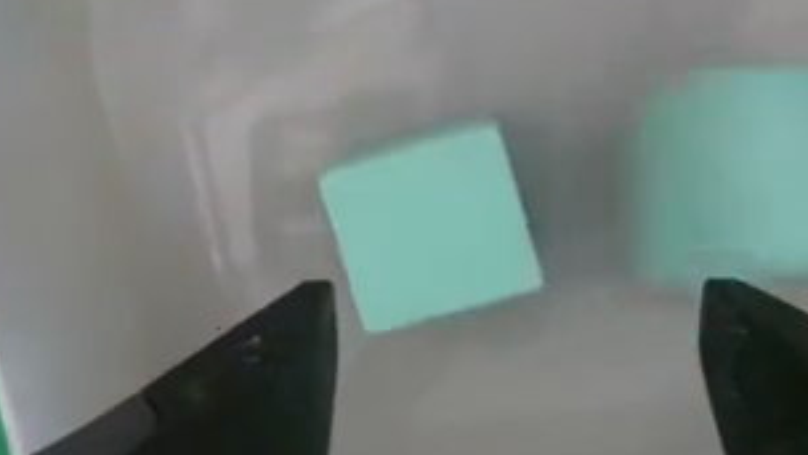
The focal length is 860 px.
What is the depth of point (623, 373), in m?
0.170
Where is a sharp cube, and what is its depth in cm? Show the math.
Pixel: (429, 227)
Opposite edges: (340, 253), (519, 202)
Apparent size = √((519 − 340)² + (253 − 202)²) = 186 px
True size ≈ 3.2 cm
Distance = focal length × true size / apparent size = 860 × 3.2 / 186 = 14.8 cm
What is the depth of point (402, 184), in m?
0.141
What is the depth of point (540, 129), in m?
0.165
